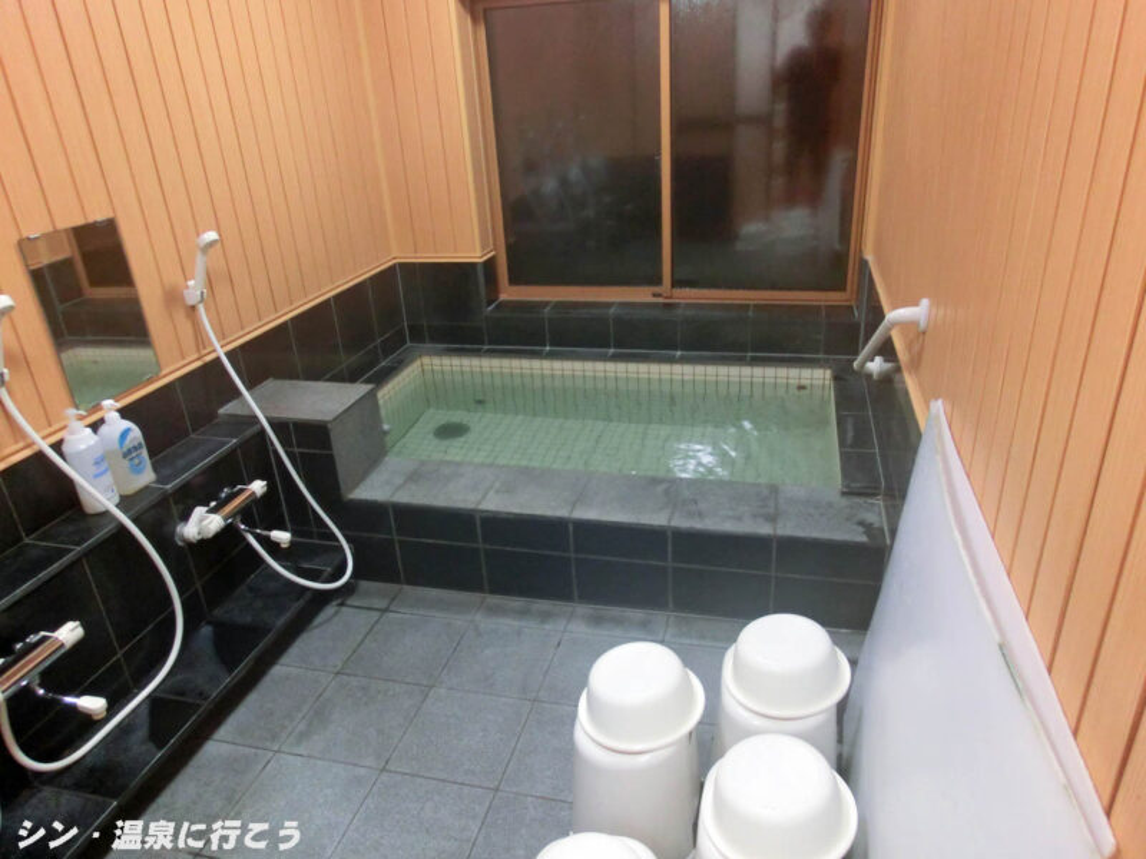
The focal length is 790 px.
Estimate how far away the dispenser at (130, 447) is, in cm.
227.3
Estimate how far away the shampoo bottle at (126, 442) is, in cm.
227.3
